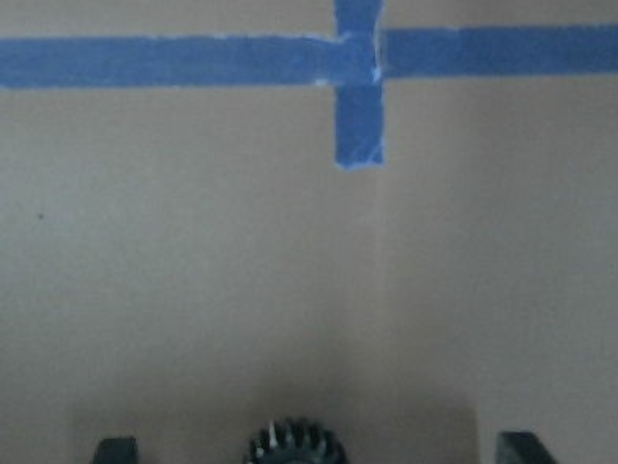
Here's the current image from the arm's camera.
[request] At what distance from the camera does the spot at [428, 311] appear? Roughly is fine.
[reply] It's roughly 0.15 m from the lens.
[request] distance from camera to the spot at [156, 348]? Roughly is fine.
[reply] It's roughly 0.15 m from the lens.
[request] Find out if the spot at [502, 265] is farther than 0.3 m from the camera
Return a boolean.
[reply] False
[request] Taking depth into account, what's the distance between the spot at [428, 311] and the spot at [156, 348]? Roughly is fine.
[reply] Close to 0.06 m.
[request] Estimate, in the real 3D scene, the distance from the spot at [63, 273] to the spot at [502, 265]. Roughly is fine.
[reply] My estimate is 0.09 m.
[request] What depth would a depth sensor at the camera report for the spot at [453, 276]? Roughly is fine.
[reply] Roughly 0.15 m from the viewpoint.
